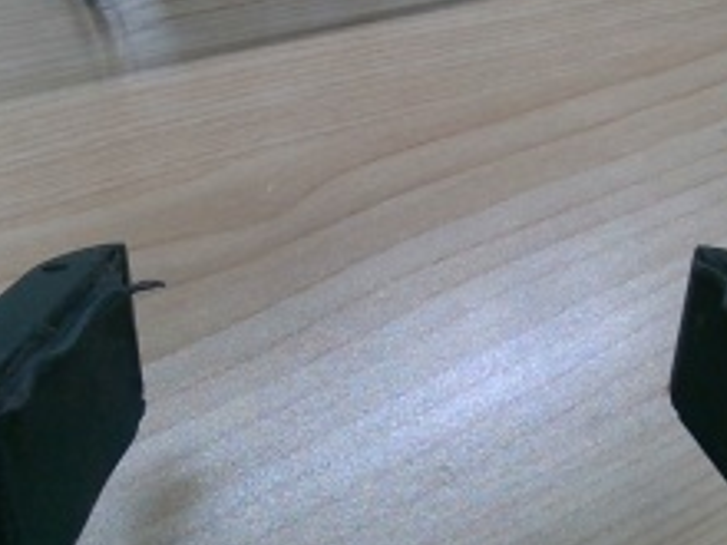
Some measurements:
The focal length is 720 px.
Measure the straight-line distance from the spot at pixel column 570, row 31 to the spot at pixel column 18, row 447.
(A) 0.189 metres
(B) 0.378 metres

A

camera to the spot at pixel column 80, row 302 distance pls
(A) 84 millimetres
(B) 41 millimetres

A

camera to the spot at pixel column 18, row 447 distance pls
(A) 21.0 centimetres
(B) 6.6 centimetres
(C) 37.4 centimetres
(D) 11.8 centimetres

B

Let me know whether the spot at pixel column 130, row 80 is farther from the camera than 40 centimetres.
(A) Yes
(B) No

B

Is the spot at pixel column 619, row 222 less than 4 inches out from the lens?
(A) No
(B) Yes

A

